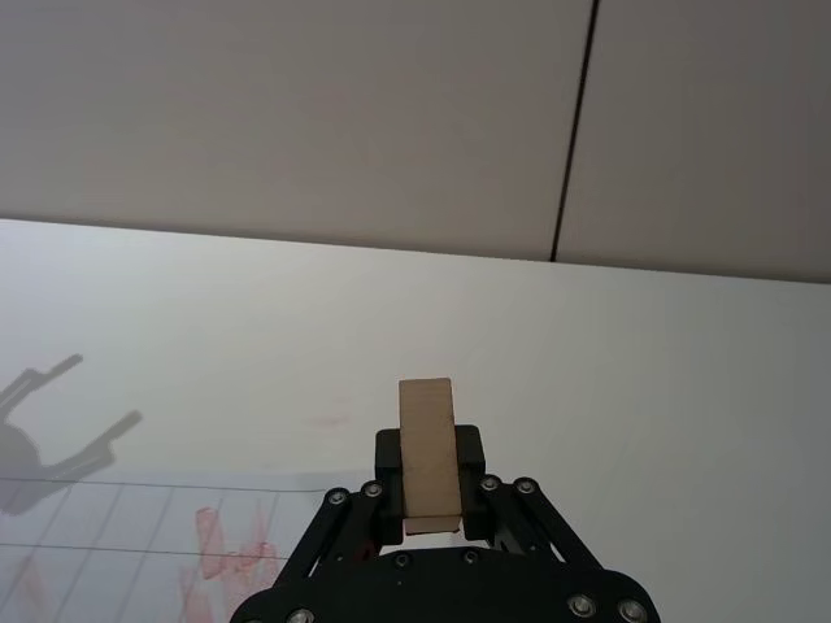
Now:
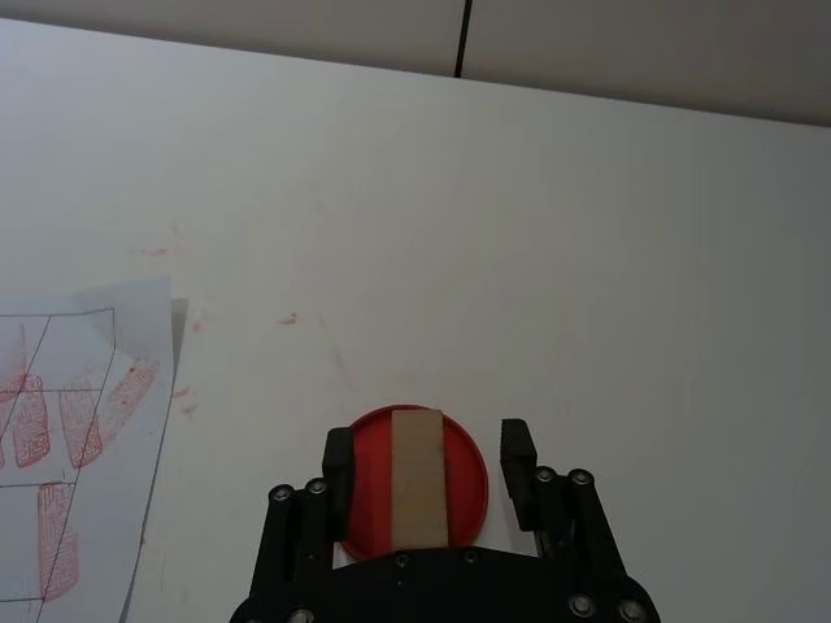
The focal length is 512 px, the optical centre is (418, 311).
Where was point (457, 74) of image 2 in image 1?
[553, 259]
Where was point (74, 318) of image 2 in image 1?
[292, 493]
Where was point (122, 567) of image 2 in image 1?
out of view
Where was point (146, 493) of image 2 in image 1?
out of view
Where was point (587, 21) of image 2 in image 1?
[663, 210]
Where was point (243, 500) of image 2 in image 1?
out of view
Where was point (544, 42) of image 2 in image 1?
[628, 228]
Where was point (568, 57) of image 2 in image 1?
[650, 237]
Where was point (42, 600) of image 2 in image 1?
out of view
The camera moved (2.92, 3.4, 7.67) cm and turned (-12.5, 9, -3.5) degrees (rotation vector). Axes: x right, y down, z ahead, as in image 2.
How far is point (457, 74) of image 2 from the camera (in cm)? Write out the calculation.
Match in image 1: (553, 259)
Lens distortion: small
Without the rotation = (553, 259) rotated by (12.5, -9, 3.5) degrees = (480, 151)
Shift in y = 151 − 74 = 77 px
Pixels from centre = 151 − 311 = -160 px
Depth = (focal length × move down − pixels from centre × move ahead) / shift = (512 × 3.4 − (-160) × 7.67) / 77 = (1740.8 − (-1227.2)) / 77 = 2968 / 77 = 38.5 cm
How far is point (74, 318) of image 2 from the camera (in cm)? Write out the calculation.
Match in image 1: (292, 493)
Lens distortion: small
Without the rotation = (292, 493) rotated by (12.5, -9, 3.5) degrees = (204, 370)
Shift in x = 204 − 74 = 130 px
Pixels from centre = 204 − 418 = -214 px
Depth = (focal length × move right − pixels from centre × move ahead) / shift = (512 × 2.92 − (-214) × 7.67) / 130 = (1495.04 − (-1641.38)) / 130 = 3136.42 / 130 = 24.1 cm
